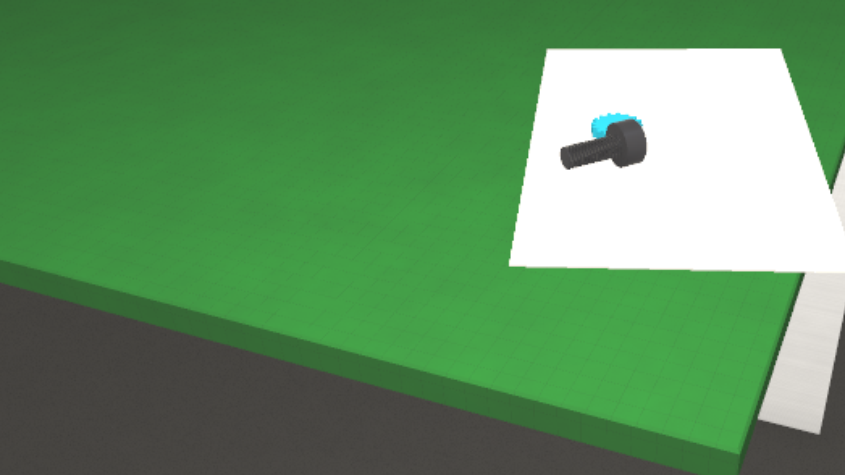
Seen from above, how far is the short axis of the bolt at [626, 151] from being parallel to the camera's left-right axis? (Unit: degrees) 74
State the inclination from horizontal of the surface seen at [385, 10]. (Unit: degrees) 0
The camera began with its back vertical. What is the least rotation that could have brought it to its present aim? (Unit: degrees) 32
